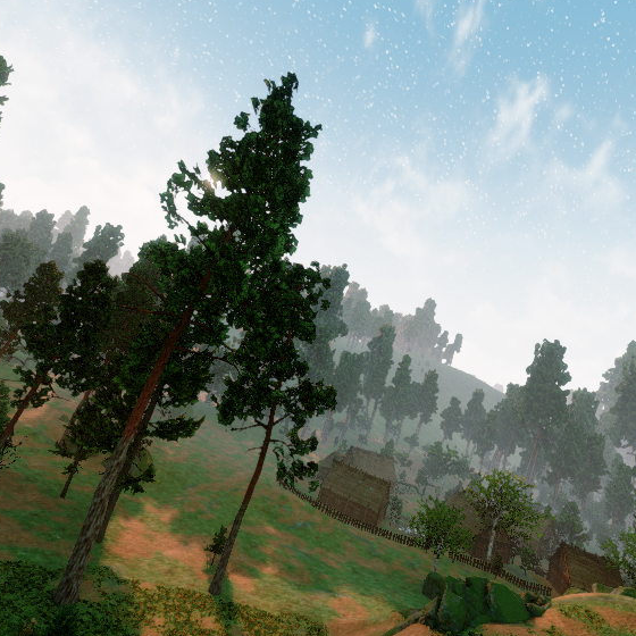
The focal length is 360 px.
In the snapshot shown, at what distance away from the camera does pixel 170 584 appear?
31.6m

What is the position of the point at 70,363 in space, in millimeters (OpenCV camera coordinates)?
(-24680, 4449, 36597)

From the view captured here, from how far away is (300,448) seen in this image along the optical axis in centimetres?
3321

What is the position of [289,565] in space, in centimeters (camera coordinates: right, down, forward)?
(-338, 2842, 4350)

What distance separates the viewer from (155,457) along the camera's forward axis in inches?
2591

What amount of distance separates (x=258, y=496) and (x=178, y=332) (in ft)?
140

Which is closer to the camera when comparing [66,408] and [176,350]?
[176,350]

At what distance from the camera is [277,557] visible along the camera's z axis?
4475cm

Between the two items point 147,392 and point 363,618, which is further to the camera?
point 363,618

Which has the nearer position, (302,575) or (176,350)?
(176,350)

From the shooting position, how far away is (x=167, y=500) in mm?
52028

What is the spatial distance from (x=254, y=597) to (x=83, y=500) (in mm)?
23910

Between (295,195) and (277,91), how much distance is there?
30.6 ft

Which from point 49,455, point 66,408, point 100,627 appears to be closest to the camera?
point 100,627

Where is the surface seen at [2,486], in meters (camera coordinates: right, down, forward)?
(-32.70, 17.33, 38.64)

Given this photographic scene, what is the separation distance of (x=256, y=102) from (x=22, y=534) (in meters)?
42.0

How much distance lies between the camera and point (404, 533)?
73.6 metres

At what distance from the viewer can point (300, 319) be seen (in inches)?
1233

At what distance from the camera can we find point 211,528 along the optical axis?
47151mm

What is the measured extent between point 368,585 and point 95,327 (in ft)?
136

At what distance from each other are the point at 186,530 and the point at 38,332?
28046 mm

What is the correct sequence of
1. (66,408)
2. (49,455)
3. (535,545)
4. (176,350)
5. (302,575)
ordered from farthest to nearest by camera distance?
(535,545) → (66,408) → (49,455) → (302,575) → (176,350)

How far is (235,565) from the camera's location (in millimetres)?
39672
